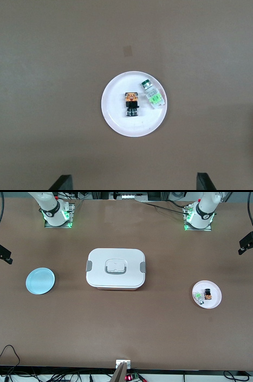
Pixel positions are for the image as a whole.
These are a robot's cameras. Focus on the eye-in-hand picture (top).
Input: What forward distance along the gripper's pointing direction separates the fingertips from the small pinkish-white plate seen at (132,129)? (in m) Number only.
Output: 0.440
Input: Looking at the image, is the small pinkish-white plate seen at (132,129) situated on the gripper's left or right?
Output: left
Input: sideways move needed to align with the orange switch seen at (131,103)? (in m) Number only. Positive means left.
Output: 0.039
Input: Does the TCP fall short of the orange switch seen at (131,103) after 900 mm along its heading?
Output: nope
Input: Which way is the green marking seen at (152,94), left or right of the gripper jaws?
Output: right
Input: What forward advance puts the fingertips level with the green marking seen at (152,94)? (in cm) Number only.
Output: 41.9
